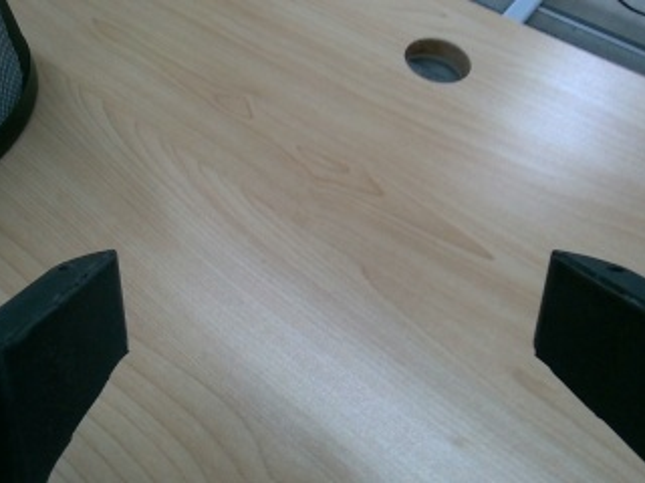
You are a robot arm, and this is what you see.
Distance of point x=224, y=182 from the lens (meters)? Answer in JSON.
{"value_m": 0.255}
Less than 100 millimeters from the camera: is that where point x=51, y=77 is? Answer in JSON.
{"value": false}
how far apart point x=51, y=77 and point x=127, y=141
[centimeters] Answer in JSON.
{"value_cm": 8.1}
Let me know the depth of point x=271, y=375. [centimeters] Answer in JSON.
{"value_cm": 20.7}
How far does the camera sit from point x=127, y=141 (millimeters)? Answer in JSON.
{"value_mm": 261}
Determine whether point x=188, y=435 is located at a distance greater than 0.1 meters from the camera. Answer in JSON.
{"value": true}
